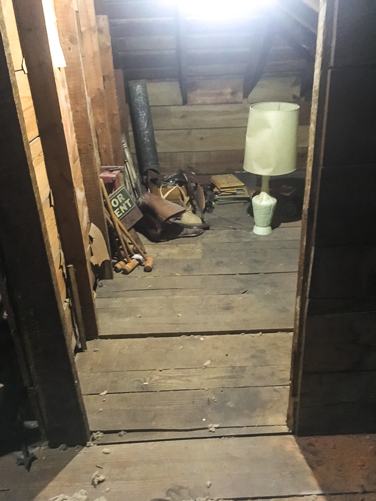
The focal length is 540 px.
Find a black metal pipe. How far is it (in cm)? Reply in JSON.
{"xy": [143, 127], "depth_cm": 409.3}
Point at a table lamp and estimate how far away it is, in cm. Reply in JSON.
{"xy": [269, 153], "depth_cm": 322.9}
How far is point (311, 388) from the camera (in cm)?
218.9
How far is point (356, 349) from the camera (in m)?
2.129
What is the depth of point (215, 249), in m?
3.378
